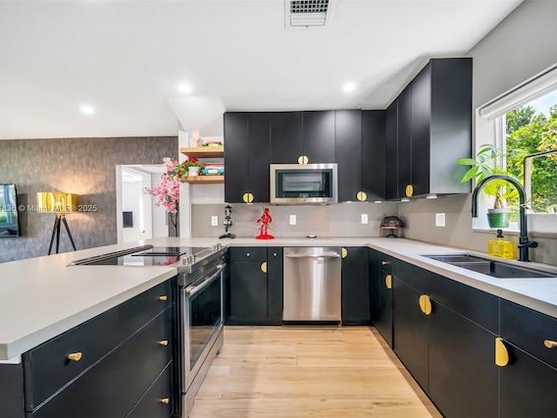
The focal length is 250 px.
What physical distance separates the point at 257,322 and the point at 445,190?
207cm

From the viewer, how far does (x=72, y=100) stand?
2742 millimetres

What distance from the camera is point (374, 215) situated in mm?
2994

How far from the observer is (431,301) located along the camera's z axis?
54.3 inches

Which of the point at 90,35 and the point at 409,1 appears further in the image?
the point at 90,35

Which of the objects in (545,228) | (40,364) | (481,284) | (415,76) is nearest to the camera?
(40,364)

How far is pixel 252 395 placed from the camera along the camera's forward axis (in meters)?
1.58

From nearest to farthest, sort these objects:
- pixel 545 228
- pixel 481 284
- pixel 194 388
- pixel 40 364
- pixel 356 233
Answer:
pixel 40 364, pixel 481 284, pixel 545 228, pixel 194 388, pixel 356 233

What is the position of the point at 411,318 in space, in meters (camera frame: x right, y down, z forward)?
(0.90, 0.74, 1.64)

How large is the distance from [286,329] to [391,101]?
2.59m

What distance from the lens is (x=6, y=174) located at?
4205mm

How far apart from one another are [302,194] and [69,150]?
400cm

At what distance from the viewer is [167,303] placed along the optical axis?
1287 millimetres

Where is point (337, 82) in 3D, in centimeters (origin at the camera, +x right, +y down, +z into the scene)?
(54, -115, 224)

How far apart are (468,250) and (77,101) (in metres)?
4.00

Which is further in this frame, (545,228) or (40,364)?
(545,228)

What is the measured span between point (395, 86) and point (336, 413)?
262 cm

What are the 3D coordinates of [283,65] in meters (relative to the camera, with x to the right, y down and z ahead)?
(0.05, -1.16, 2.01)

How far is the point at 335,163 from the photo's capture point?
2692mm

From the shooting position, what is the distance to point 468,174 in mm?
1641

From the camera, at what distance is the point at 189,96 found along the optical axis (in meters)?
2.58

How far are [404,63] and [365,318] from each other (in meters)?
2.33

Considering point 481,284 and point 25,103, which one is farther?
point 25,103
